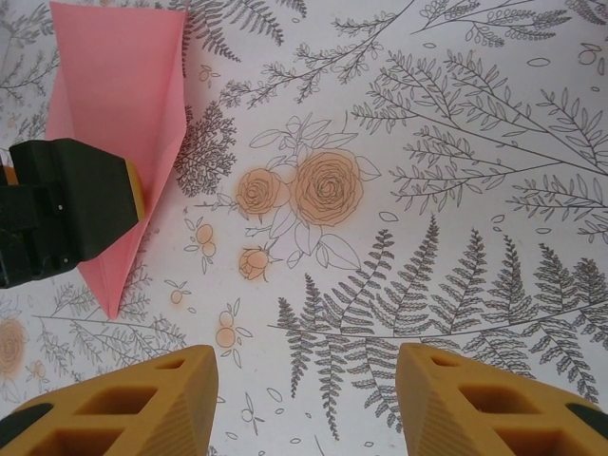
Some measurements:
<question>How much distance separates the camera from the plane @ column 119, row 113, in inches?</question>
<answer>The depth is 9.5 inches.</answer>
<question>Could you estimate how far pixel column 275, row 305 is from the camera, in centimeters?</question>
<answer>I'd say 19.6 centimeters.</answer>
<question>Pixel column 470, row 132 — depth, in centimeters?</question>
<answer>Depth: 16.5 centimeters.</answer>
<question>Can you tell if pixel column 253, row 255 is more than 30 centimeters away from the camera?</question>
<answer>No.</answer>
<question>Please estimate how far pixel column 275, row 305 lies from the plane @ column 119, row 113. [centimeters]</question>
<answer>About 16.2 centimeters apart.</answer>
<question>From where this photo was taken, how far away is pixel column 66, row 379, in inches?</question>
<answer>10.3 inches.</answer>
